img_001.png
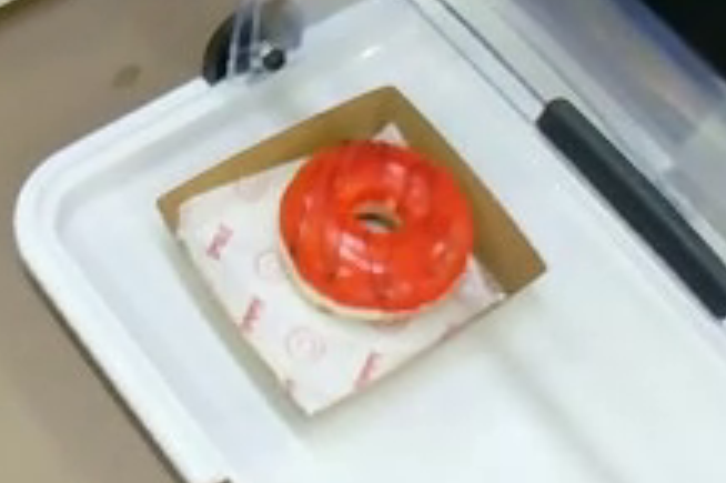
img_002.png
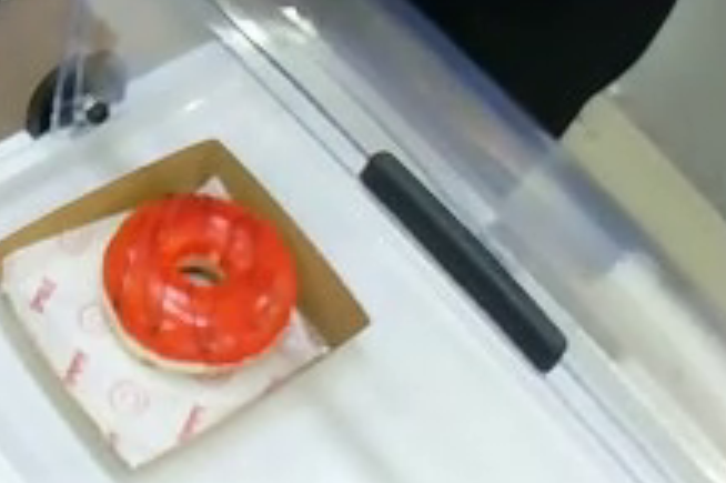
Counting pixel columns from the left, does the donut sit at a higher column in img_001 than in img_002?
yes
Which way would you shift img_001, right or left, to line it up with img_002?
left
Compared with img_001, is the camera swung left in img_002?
no
